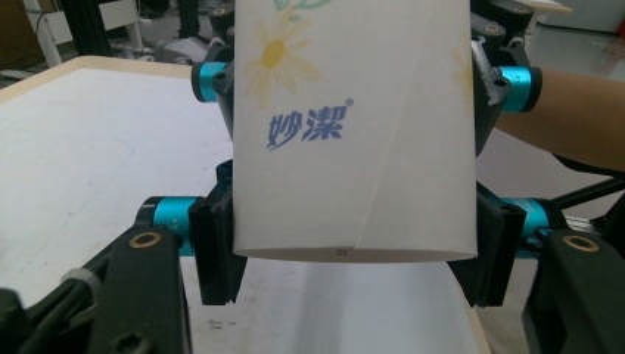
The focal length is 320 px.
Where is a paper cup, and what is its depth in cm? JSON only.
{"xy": [354, 157], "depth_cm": 6.4}
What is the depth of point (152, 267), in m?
0.061
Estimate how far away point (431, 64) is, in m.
0.067
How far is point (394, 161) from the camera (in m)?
0.064
